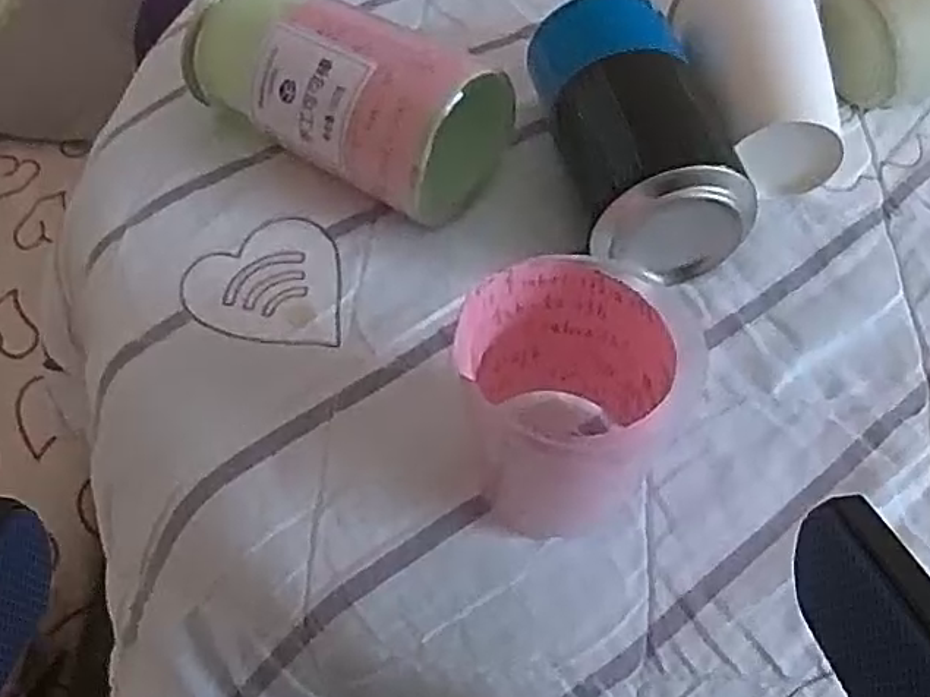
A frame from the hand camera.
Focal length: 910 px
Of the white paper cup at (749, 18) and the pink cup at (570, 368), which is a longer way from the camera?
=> The white paper cup
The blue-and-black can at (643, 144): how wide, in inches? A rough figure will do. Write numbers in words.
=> Two inches
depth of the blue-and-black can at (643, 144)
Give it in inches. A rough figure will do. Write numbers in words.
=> Twelve inches
